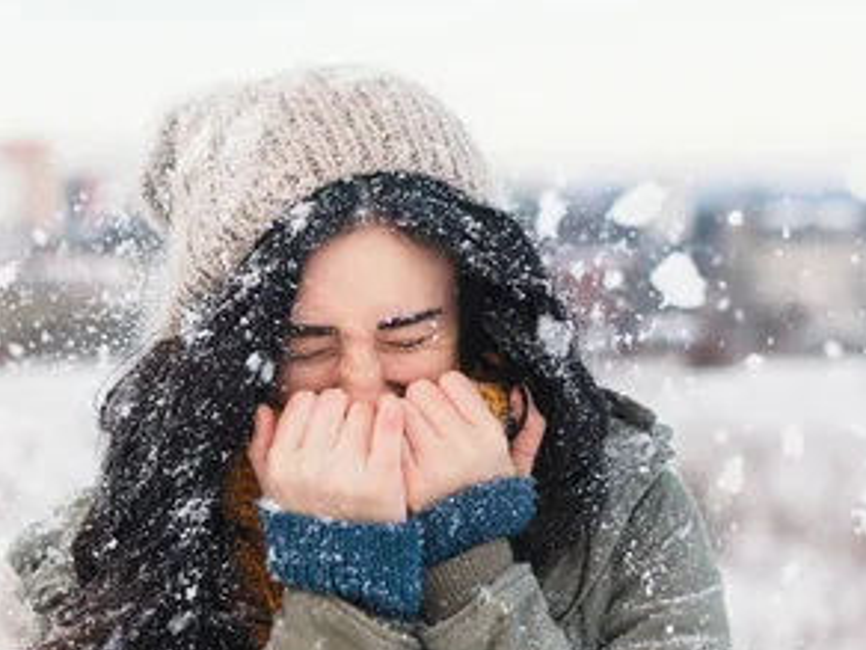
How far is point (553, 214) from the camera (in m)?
4.137
